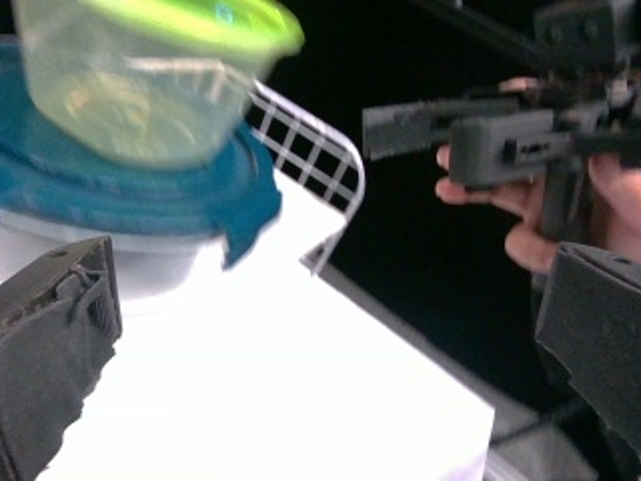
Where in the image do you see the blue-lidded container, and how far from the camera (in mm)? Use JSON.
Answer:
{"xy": [65, 189], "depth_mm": 143}

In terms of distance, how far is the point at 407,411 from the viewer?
496 millimetres

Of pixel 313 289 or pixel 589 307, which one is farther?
pixel 313 289

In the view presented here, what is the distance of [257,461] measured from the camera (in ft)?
1.23

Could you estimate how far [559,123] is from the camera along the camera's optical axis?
6.86 inches

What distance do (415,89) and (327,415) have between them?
35.46 inches

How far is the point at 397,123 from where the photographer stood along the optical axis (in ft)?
0.77

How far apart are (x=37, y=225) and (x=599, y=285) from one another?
0.15 metres

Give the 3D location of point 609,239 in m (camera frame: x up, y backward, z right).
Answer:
(0.000, -0.252, 0.160)

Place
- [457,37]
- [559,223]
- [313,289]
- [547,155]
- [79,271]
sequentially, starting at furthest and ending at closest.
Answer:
[457,37] → [313,289] → [559,223] → [547,155] → [79,271]

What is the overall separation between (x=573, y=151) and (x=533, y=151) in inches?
0.60

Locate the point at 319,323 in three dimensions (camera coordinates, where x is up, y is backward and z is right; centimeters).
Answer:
(-10.4, -54.5, -0.2)

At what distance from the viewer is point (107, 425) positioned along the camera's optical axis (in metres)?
0.33

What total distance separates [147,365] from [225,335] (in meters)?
0.09

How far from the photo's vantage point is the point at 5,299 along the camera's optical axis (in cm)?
6.4

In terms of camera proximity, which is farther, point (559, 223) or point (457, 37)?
point (457, 37)

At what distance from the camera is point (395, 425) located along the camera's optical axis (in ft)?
1.55

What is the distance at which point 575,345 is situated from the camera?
0.08 metres
